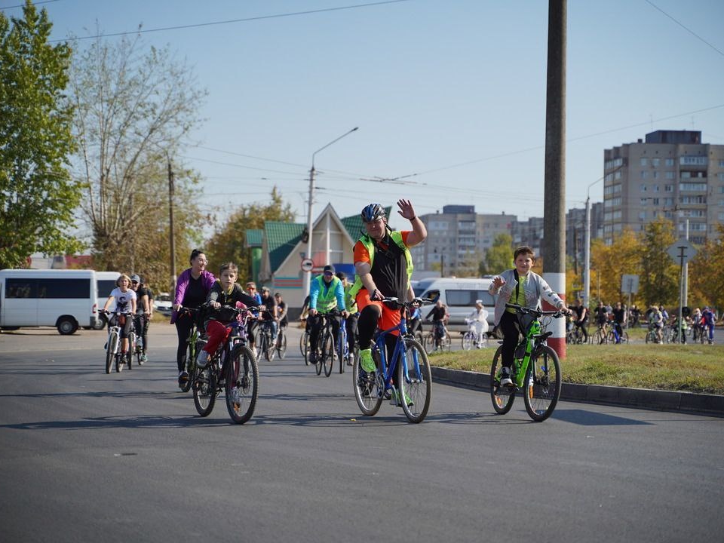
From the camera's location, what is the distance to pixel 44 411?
9410 mm

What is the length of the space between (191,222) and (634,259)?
40.3 m

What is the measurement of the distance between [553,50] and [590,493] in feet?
34.9

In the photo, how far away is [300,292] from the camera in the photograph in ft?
218

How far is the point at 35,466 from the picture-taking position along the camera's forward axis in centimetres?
622

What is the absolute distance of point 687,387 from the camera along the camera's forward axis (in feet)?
35.7

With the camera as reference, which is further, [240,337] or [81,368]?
[81,368]

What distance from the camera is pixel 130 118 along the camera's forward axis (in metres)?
46.5

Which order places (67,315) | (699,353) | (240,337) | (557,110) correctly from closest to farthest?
1. (240,337)
2. (557,110)
3. (699,353)
4. (67,315)

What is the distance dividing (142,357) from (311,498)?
516 inches

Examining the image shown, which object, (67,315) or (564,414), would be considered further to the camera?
(67,315)

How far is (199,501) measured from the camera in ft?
16.9

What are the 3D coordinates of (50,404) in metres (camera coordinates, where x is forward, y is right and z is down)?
(10.09, -3.60, 1.54)

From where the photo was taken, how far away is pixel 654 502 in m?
5.17

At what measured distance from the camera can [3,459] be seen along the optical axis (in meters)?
6.47

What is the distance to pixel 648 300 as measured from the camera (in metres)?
72.2

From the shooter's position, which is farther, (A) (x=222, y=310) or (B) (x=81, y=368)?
(B) (x=81, y=368)

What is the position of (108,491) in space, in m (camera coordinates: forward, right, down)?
(5.41, -1.57, 1.37)

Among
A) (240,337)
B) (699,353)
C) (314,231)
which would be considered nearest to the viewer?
(240,337)

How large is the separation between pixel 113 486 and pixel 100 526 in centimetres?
99

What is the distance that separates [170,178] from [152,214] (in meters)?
5.62

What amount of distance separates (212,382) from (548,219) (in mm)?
7467

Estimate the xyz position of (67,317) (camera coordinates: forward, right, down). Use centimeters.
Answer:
(3476, -1176, 182)
